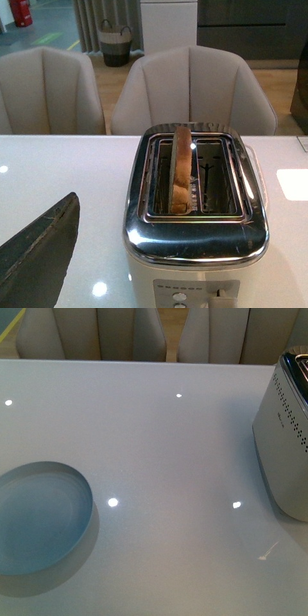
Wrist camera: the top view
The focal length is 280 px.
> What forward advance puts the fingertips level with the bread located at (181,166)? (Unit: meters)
0.185 m
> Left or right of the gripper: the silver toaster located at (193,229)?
Right
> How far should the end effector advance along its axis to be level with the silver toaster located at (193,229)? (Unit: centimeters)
12.4 cm
